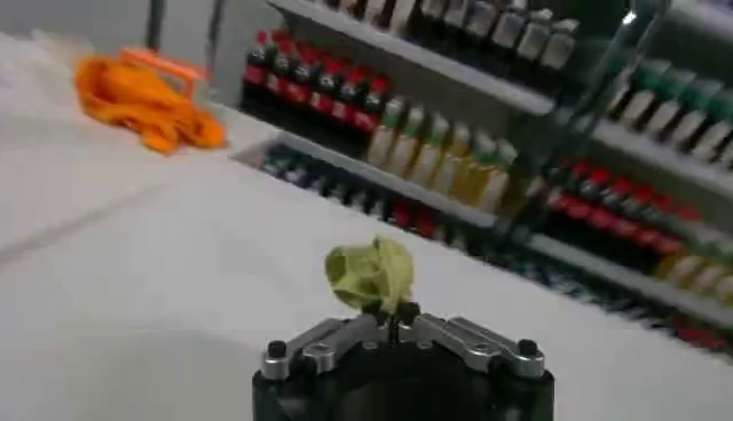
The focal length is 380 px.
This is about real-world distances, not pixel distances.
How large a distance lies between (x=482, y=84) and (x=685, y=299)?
2.923 feet

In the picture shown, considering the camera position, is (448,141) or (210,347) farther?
(448,141)

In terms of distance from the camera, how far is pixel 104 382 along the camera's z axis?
0.250 meters

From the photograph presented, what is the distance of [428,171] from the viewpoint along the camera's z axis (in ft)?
3.709

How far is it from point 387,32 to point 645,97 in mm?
725

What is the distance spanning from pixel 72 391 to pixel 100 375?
0.054ft

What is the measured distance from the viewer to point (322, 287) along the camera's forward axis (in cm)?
43.0

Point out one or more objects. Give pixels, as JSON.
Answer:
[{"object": "green fabric", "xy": [369, 275]}]

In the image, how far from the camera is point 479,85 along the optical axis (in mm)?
1045

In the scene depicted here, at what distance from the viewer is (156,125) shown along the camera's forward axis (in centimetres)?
60.6

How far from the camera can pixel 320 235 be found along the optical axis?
1.742 feet

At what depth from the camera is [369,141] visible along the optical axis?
114.0cm

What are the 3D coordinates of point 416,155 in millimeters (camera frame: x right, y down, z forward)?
(147, -181, 1140)

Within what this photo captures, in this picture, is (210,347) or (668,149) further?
(668,149)

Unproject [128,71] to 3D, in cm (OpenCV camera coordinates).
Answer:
(-41.0, -24.7, 64.3)

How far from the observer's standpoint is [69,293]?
30.0 cm

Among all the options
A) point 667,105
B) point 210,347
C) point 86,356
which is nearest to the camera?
point 86,356

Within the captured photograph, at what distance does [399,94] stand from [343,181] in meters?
0.365
